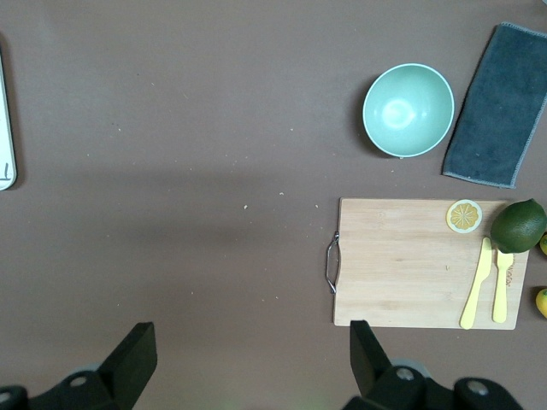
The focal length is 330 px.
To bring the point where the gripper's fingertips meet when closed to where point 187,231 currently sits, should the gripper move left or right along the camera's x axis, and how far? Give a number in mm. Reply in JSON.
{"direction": "left", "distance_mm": 145}

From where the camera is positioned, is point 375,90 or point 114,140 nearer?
point 375,90

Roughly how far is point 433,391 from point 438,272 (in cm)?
53.6

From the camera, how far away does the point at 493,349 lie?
61.6cm

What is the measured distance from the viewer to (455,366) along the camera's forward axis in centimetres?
62.5

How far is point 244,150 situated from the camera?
1.825 ft

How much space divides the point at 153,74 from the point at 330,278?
460 millimetres

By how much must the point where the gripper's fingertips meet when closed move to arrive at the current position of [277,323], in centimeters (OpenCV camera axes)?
(1.4, 16.0, 45.7)

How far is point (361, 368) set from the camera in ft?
0.424

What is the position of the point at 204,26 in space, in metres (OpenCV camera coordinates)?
(-0.112, -0.285, 0.518)

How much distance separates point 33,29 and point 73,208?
0.296 metres

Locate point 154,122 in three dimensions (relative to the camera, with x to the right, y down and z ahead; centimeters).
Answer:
(-20.2, -14.0, 55.1)

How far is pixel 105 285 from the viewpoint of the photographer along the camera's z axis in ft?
2.014

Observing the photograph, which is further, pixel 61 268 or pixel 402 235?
pixel 61 268

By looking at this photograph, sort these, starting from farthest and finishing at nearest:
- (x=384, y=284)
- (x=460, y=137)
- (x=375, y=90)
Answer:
(x=384, y=284), (x=460, y=137), (x=375, y=90)

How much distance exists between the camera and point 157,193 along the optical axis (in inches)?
22.65

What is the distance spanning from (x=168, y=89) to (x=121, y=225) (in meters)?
0.253

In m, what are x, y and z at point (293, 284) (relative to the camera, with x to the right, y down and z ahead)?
(0.033, 0.143, 0.603)

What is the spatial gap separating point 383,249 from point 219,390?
427mm

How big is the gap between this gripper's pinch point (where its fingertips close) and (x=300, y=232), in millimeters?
423

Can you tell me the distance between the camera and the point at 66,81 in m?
0.541

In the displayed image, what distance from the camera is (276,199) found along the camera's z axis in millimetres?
572

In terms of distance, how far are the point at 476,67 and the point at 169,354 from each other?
2.440ft

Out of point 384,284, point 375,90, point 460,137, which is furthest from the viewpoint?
point 384,284

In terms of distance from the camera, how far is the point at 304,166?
559 millimetres

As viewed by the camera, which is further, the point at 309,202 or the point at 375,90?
the point at 309,202

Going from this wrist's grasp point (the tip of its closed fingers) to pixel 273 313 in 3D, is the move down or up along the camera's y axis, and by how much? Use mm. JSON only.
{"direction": "down", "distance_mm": 139}
